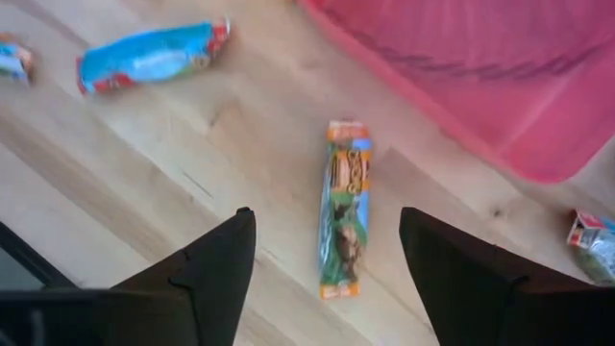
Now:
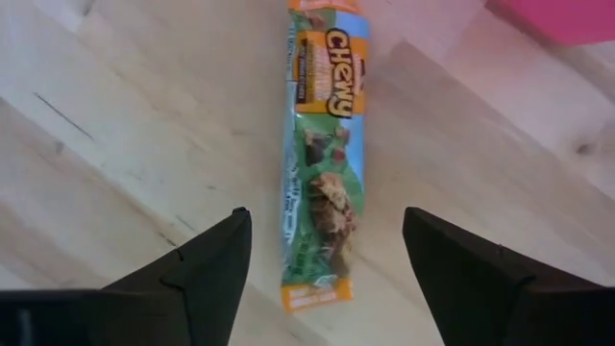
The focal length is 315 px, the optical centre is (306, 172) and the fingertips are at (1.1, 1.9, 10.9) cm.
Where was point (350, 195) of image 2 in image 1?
[359, 237]
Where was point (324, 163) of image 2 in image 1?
[344, 219]
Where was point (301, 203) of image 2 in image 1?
[331, 240]
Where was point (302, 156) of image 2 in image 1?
[332, 214]
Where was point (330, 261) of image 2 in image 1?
[346, 272]
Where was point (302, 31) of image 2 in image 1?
[334, 151]
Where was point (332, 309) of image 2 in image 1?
[347, 300]
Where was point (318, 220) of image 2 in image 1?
[340, 250]
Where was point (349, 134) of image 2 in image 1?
[359, 203]
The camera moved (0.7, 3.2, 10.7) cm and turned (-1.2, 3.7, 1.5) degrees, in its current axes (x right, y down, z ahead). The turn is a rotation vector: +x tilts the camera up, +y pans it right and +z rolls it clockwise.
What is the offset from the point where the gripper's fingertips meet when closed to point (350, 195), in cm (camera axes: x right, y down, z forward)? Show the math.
Match in image 1: (359, 237)
Lens distortion: small
Without the rotation = (359, 237) rotated by (1.2, -3.7, -1.5) degrees = (340, 228)
Parallax in y = 228 - 195 = 33 px
Pixels from centre = 228 - 172 = 56 px
Depth = (focal length * move down - pixels from centre * move ahead) / parallax = (315 * 3.2 - 56 * 10.7) / 33 = (1008 - 599.2) / 33 = 408.8 / 33 = 12.4 cm
Right of the camera = (x - centre x) * depth / focal length = (350 - 306) * 12.4 / 315 = 1.7 cm
Down from the camera = (y - centre y) * depth / focal length = (195 - 172) * 12.4 / 315 = 0.9 cm
From the fingertips = (right, down, depth) - fingertips = (1.7, 0.9, 12.4) - (1.1, 1.9, 10.9) = (0.6, -1.0, 1.5) cm
Between the fingers? no
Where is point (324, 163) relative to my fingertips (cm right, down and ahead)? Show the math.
Match in image 1: (344, 219)
Lens distortion: small
Without the rotation = (344, 219) rotated by (1.2, -3.7, -1.5) degrees = (325, 211)
Parallax in y = 211 - 163 = 48 px
Pixels from centre = 211 - 172 = 39 px
Depth = (focal length * move down - pixels from centre * move ahead) / parallax = (315 * 3.2 - 39 * 10.7) / 48 = (1008 - 417.3) / 48 = 590.7 / 48 = 12.3 cm
Right of the camera = (x - centre x) * depth / focal length = (324 - 306) * 12.3 / 315 = 0.7 cm
Down from the camera = (y - centre y) * depth / focal length = (163 - 172) * 12.3 / 315 = -0.4 cm
From the fingertips = (right, down, depth) - fingertips = (0.7, -0.4, 12.3) - (1.1, 1.9, 10.9) = (-0.4, -2.3, 1.4) cm
Between the fingers? no
